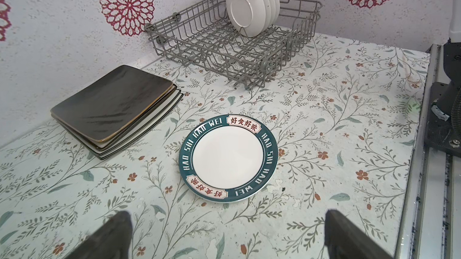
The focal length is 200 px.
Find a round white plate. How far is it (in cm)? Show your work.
Position in the image: (228, 152)
Endpoints: (187, 185), (269, 130)
Span in pixels = sqrt((269 - 187)**2 + (185 - 130)**2) = 99 px
True span ~ 17.7 cm
Depth = focal length * true span / span in pixels = 200 * 17.7 / 99 = 35.8 cm
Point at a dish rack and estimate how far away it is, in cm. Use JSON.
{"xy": [196, 36], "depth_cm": 81.0}
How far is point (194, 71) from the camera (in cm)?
62.5
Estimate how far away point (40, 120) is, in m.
0.545
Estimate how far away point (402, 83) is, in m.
0.487
